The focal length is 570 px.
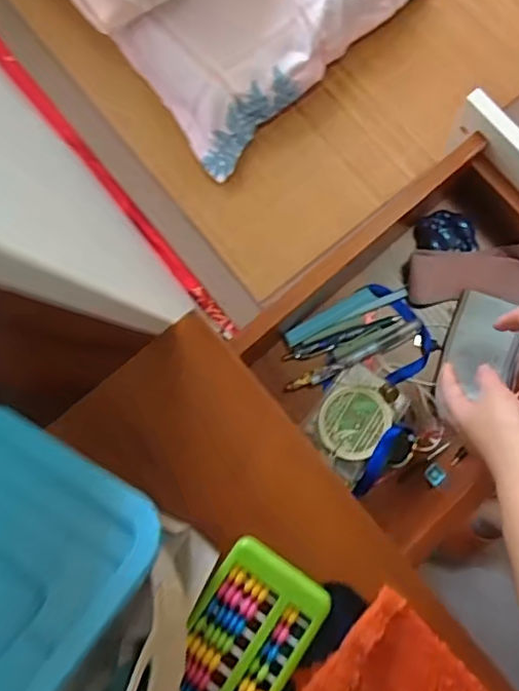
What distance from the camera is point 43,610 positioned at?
33.4 cm

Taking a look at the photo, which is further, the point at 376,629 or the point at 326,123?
the point at 326,123

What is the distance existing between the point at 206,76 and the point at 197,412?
54.1 centimetres

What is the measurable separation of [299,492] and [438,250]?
1.064 ft

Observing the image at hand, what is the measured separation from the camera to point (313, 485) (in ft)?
1.690

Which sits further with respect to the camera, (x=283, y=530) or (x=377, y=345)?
(x=377, y=345)

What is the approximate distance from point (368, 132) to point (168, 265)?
373 millimetres

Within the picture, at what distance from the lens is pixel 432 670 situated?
485mm

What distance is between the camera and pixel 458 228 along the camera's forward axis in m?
0.658

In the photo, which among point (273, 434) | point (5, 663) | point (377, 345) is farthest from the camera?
point (377, 345)

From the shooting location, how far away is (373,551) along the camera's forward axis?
0.504 metres

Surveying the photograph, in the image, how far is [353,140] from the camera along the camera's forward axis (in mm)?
866

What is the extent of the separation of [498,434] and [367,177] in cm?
54.1

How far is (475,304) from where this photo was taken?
654mm

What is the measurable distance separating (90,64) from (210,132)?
0.828 feet

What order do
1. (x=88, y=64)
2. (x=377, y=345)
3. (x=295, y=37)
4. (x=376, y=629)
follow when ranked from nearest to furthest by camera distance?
(x=376, y=629) → (x=377, y=345) → (x=295, y=37) → (x=88, y=64)

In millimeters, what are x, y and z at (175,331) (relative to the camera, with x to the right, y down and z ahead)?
(-72, -16, 540)

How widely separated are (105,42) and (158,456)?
71.8 cm

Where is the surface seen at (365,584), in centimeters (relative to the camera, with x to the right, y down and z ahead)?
(9.2, 19.7, 49.8)

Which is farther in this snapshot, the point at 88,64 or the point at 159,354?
the point at 88,64

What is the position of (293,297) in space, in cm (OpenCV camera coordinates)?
(3.8, -5.2, 60.4)

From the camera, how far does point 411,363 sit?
2.205 ft

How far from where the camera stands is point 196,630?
1.680ft
